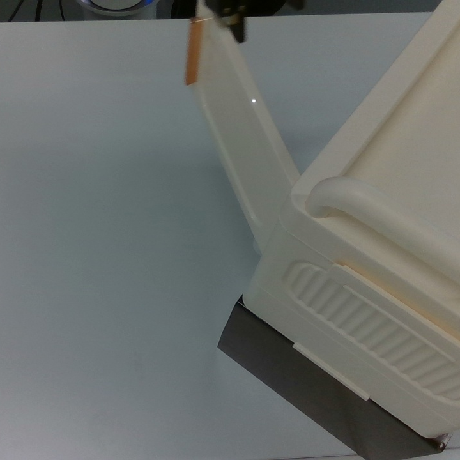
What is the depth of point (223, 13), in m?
0.544
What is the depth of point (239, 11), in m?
0.560
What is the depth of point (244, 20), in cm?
56.8
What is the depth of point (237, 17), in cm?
56.6
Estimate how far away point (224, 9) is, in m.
0.540
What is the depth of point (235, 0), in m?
0.548
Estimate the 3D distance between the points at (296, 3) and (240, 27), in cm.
7.7
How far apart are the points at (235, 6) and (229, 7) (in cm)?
0.9
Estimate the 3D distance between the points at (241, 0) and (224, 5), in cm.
2.0
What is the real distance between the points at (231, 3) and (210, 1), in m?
0.020
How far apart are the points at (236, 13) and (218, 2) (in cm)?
3.3
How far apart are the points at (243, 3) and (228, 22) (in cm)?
2.9
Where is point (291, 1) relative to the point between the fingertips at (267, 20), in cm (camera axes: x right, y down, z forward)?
2.7, -2.2, 0.6
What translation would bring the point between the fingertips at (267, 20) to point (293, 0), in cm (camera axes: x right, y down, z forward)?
2.8, -2.2, 0.2
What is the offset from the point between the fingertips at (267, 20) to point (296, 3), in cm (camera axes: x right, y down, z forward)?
3.1, -1.8, 0.1
